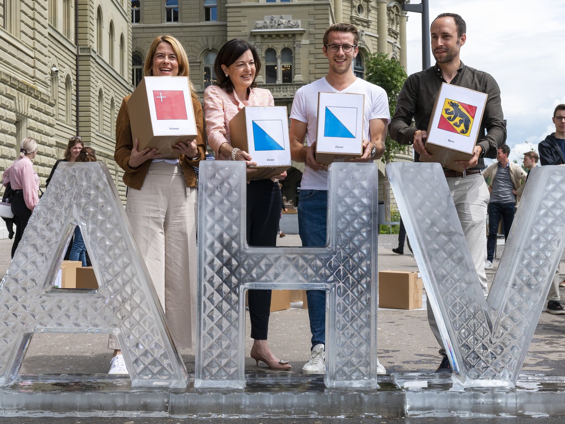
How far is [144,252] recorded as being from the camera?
147 inches

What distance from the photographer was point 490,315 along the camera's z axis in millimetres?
3091

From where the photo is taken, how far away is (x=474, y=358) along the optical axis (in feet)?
9.99

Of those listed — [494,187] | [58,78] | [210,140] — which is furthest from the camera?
[58,78]

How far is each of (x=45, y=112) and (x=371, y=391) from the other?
1998cm

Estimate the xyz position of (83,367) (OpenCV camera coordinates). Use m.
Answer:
(-1.16, 0.91, 4.05)

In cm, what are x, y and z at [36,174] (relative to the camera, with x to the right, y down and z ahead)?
(-288, -43, 810)

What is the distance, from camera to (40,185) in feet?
66.4

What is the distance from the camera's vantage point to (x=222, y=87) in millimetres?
3918

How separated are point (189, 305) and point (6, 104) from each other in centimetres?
1573

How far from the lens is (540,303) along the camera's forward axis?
3.08 metres

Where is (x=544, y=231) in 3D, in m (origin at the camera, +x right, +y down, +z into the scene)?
(1.17, 0.09, 3.11)

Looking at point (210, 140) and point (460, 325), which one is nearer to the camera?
point (460, 325)

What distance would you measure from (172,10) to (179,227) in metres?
41.9

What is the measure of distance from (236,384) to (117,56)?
34963 millimetres

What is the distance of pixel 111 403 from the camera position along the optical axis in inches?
115

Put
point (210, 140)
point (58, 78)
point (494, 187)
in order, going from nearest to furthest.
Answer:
point (210, 140) → point (494, 187) → point (58, 78)

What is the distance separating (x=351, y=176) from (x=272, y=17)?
3729cm

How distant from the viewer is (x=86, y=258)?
30.1ft

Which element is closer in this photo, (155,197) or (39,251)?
(39,251)

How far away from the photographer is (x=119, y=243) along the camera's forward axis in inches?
121

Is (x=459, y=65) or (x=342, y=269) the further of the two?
(x=459, y=65)

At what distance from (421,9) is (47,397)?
962cm
